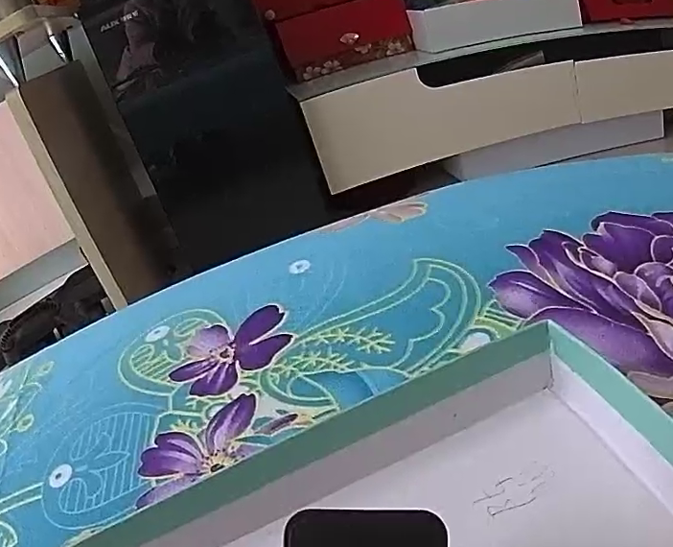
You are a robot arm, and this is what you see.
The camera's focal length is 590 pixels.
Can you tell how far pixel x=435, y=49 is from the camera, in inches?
Roughly 50.4 in.

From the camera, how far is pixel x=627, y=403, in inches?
It's about 6.8 in away.

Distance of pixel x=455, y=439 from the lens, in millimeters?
That's 208 mm.

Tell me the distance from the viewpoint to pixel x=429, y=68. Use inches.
49.0 in or so.

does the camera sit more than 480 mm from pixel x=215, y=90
yes

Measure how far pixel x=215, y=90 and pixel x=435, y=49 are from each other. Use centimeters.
Roughly 49.9 cm in a straight line.

